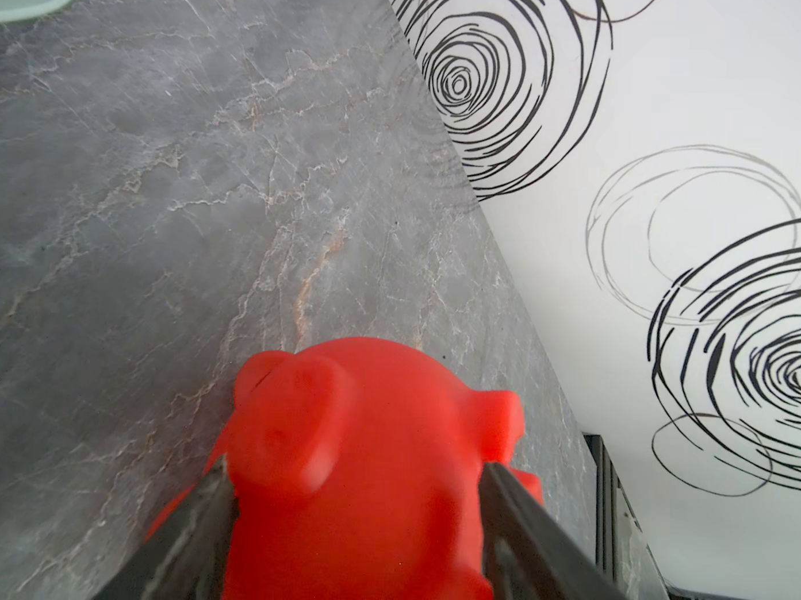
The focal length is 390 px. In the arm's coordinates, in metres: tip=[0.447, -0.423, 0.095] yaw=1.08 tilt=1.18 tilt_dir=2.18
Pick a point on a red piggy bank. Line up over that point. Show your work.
Red piggy bank: pixel (359, 440)
Spot straight below the gripper: (353, 477)
Gap right in the picture ≈ 0.000 m
Gap up in the picture ≈ 0.008 m
Picture right, in the arm's axes = (cos(yaw), sin(yaw)) = (cos(1.08), sin(1.08)) = (0.471, 0.882)
Picture up, in the arm's axes = (-sin(yaw), cos(yaw)) = (-0.882, 0.471)
Move = gap right * picture right + gap up * picture up = 0.000 * (0.471, 0.882) + 0.008 * (-0.882, 0.471) = (-0.007, 0.004) m
Target = tip + move = (0.447, -0.423) + (-0.007, 0.004) = (0.440, -0.419) m
Length of the move = sqrt((-0.007)^2 + 0.004^2) = 0.008 m
Lined up before moving (within 0.02 m)? 0.008 < 0.02, so yes
